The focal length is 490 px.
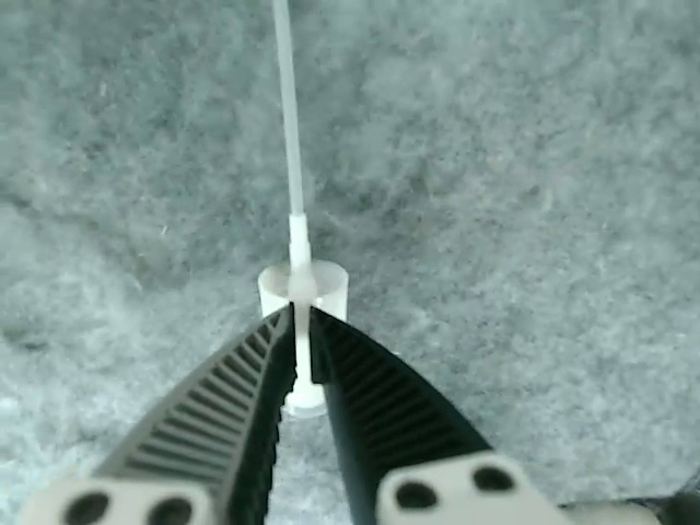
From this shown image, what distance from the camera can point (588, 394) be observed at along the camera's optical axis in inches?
5.75

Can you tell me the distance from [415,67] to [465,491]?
0.086 meters

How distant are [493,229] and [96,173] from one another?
10.1cm

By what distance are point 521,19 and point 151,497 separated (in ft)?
0.371

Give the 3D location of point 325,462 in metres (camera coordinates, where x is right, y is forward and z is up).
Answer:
(-0.008, 0.161, -0.064)

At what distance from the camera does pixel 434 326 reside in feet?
0.452

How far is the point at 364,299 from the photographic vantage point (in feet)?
0.442

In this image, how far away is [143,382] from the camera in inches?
5.92

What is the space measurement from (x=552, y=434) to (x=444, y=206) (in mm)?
83

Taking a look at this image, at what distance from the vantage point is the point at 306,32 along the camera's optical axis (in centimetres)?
10.7

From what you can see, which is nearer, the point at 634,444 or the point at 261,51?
the point at 261,51

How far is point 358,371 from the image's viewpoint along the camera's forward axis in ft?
0.335

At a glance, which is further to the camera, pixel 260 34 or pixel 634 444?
pixel 634 444

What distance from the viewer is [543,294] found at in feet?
0.437

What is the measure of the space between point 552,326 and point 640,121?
0.184 ft

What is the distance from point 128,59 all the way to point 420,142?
0.227ft

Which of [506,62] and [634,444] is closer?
[506,62]

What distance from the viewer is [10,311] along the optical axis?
0.466 feet

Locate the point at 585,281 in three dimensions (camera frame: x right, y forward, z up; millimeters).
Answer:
(63, 131, -4)

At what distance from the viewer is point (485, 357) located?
0.465 feet

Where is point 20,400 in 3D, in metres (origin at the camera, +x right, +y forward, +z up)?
(-0.103, 0.155, -0.042)
